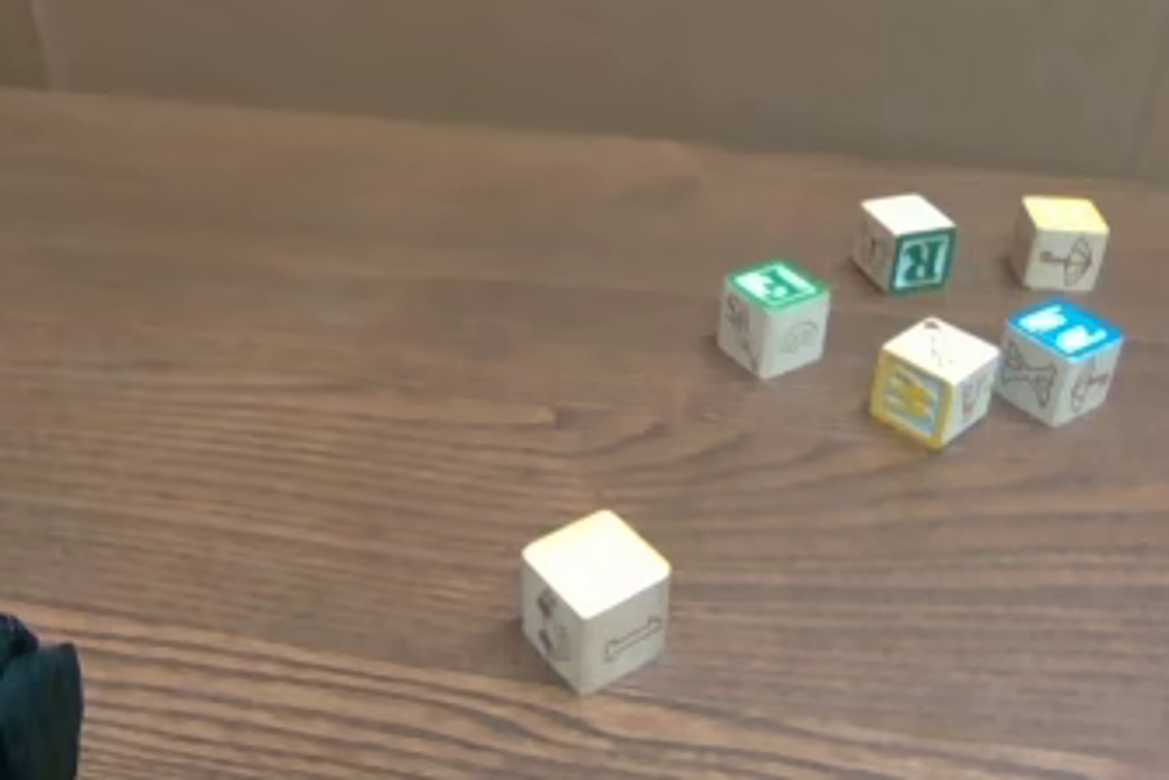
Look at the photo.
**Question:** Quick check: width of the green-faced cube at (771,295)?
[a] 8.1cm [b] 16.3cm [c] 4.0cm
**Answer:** c

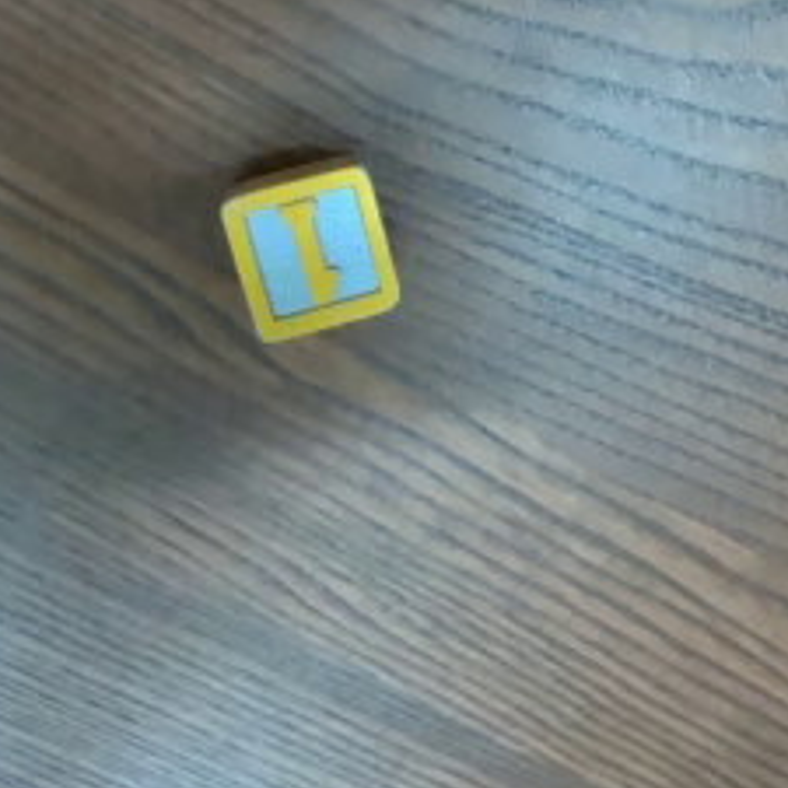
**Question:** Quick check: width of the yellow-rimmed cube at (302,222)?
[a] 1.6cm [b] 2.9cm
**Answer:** b

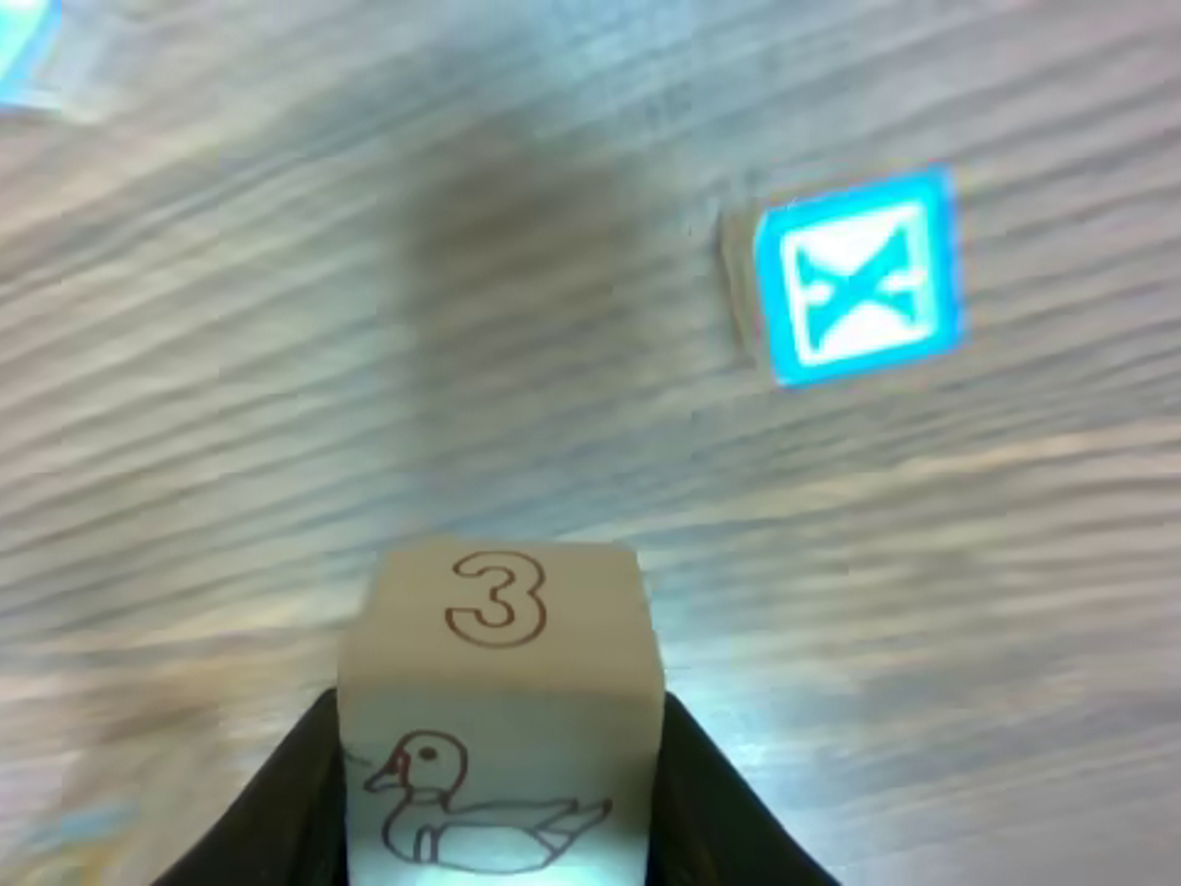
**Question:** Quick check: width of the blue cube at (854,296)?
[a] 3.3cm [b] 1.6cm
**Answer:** a

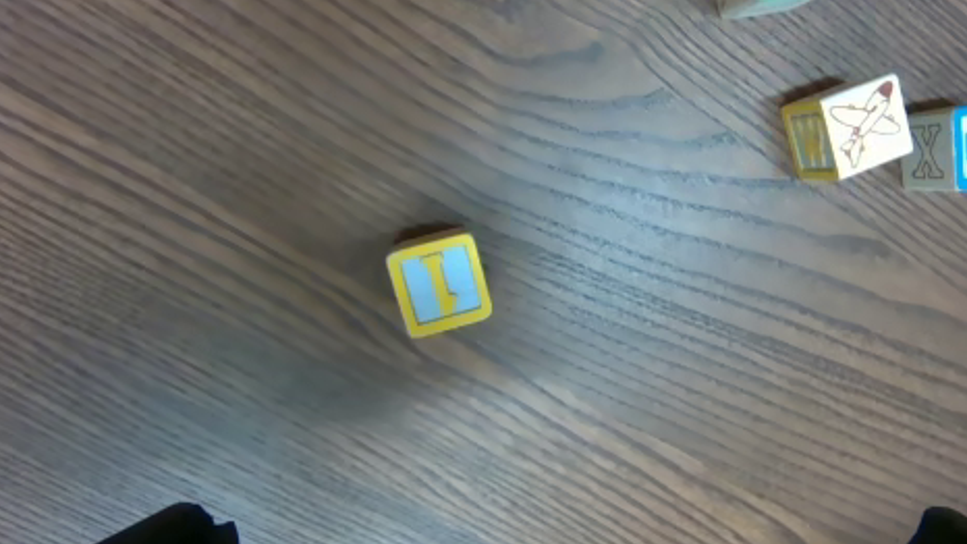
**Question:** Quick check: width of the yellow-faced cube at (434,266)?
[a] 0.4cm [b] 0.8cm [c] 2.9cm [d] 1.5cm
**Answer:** c

